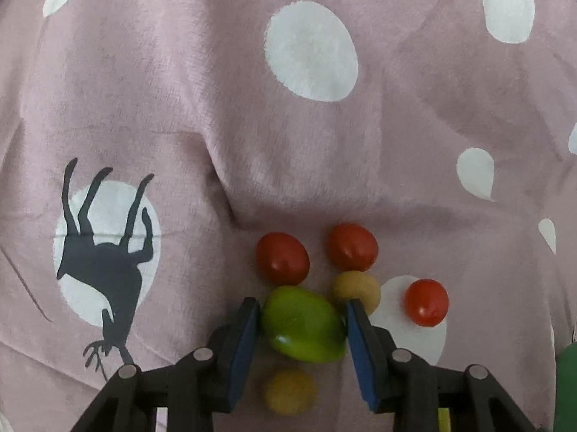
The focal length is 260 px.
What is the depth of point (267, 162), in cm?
12.1
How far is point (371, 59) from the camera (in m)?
0.146
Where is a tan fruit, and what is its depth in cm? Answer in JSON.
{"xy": [357, 289], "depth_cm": 12.7}
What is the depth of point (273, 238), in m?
0.130
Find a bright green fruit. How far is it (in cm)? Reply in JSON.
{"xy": [303, 323], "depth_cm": 10.9}
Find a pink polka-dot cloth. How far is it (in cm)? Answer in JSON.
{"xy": [262, 111], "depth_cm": 11.6}
